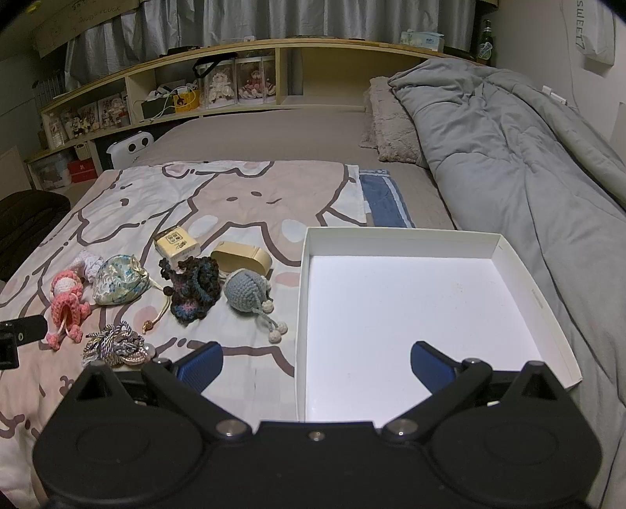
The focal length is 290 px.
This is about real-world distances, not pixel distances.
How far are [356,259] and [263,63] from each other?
1.001 m

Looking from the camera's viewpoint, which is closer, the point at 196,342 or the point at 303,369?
the point at 303,369

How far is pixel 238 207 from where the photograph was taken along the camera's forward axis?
523 mm

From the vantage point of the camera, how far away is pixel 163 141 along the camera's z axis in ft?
2.754

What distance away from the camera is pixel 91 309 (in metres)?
0.329

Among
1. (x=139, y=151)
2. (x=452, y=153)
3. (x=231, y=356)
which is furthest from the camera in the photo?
(x=139, y=151)

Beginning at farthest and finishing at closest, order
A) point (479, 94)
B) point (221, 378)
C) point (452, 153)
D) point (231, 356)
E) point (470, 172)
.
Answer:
point (479, 94) → point (452, 153) → point (470, 172) → point (231, 356) → point (221, 378)

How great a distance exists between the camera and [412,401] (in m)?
0.265

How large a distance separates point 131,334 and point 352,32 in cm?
140.4

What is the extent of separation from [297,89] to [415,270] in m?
1.191

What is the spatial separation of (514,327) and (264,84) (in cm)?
118.1

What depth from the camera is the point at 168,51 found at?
2.707 feet

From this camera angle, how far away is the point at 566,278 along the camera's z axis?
27.9cm

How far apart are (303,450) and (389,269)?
1.221 ft

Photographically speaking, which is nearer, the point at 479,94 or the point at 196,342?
the point at 196,342

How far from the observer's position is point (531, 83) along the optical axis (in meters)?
0.572

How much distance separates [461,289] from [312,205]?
0.979 ft

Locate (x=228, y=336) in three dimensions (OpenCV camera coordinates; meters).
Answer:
(-0.108, 0.077, 0.326)

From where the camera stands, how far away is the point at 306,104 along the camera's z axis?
40.75 inches

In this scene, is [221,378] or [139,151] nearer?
[221,378]

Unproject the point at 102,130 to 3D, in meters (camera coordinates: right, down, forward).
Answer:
(-1.112, -0.719, 1.044)

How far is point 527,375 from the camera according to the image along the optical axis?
67mm

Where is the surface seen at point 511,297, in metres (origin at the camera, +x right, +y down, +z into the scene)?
(0.283, 0.039, 0.363)
